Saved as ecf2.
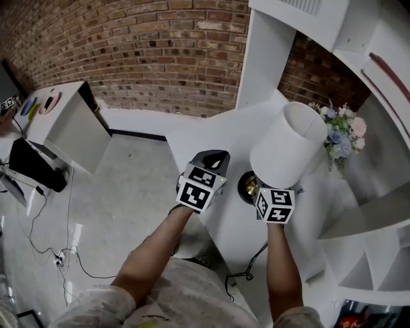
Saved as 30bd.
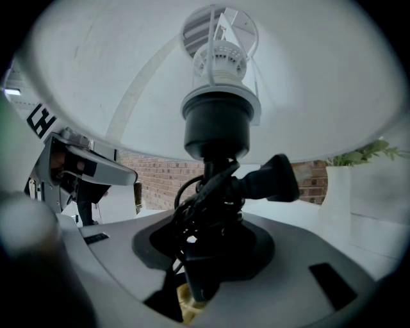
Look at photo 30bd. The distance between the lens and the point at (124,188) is 0.910 meters.
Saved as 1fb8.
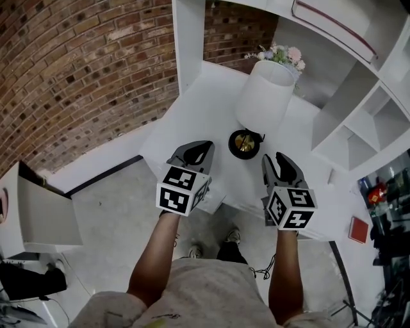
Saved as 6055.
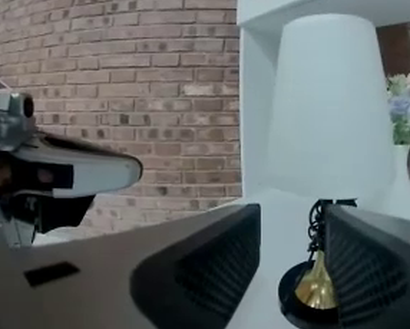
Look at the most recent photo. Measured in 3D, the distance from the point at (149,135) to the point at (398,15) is 0.931 meters.
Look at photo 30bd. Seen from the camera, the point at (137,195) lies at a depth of 1.180 meters.
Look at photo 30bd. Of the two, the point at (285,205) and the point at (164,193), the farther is the point at (164,193).
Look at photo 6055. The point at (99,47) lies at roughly 0.870 meters from the camera.
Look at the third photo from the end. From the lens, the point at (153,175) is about 1.051 meters away.
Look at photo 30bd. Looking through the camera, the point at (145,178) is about 1.127 meters away.
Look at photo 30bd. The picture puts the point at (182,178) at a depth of 0.852 meters.
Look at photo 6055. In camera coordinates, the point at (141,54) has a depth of 0.839 meters.
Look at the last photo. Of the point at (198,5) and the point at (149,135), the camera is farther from the point at (149,135).
